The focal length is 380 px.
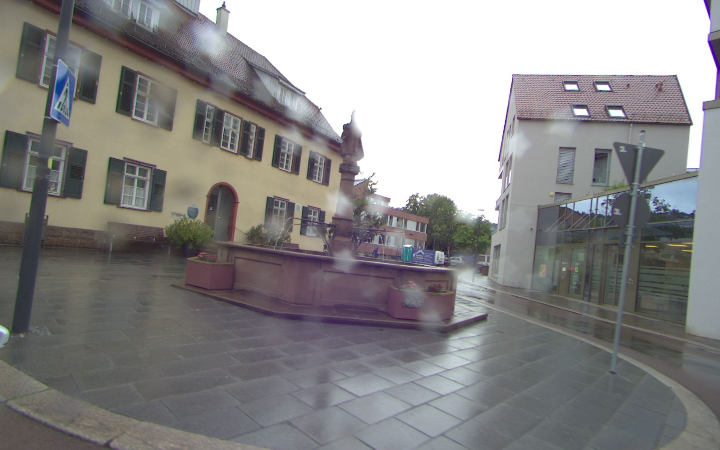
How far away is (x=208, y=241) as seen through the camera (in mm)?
14404

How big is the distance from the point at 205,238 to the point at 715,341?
1719 centimetres

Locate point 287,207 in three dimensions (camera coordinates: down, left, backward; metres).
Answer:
(-0.92, 3.87, -20.30)

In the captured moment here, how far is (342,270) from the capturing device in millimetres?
7218

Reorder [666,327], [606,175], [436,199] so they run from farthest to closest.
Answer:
[436,199], [606,175], [666,327]

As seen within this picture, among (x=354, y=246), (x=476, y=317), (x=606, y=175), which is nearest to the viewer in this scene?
(x=476, y=317)

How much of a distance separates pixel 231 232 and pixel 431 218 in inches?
2482

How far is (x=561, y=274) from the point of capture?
2102 centimetres

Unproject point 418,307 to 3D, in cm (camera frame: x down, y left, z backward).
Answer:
(145, -106, -687)

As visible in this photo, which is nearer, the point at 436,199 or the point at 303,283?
the point at 303,283

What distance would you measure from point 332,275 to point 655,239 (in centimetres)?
1429

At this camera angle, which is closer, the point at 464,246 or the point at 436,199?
the point at 464,246

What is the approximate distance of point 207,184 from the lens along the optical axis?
53.1 feet

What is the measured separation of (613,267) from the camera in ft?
60.8

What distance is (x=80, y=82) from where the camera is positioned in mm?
4204

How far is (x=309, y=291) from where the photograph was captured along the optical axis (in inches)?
276

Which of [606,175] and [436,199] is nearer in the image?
[606,175]

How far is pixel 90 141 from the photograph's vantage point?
12.5 meters

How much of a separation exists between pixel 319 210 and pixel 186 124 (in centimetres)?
904

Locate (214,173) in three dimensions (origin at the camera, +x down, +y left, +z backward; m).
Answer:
(-2.16, 6.29, -16.46)

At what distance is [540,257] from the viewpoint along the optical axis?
24.5m

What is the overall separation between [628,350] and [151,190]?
15.5 meters

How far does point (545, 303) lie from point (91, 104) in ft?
62.2
